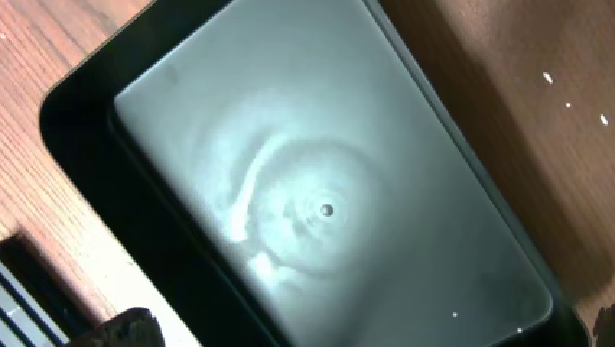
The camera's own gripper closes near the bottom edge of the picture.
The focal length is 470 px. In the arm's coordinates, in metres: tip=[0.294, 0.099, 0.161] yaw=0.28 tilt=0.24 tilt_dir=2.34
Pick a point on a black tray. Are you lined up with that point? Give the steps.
Black tray: pixel (253, 139)
Going straight down, the gripper lands at: (408, 151)
Offset right in the image ~ -0.090 m
Offset up in the image ~ 0.003 m
Image right, in the arm's axes = (cos(yaw), sin(yaw)) = (cos(0.28), sin(0.28)) = (0.961, 0.276)
Image up, in the arm's axes = (-sin(yaw), cos(yaw)) = (-0.276, 0.961)
Move = offset right * image right + offset up * image up = -0.090 * (0.961, 0.276) + 0.003 * (-0.276, 0.961) = (-0.087, -0.022) m
New position = tip + move = (0.294, 0.099) + (-0.087, -0.022) = (0.207, 0.077) m
Distance to move = sqrt((-0.087)**2 + (-0.022)**2) = 0.090 m
Lined up (within 0.02 m)? 0.090 >= 0.02, so no
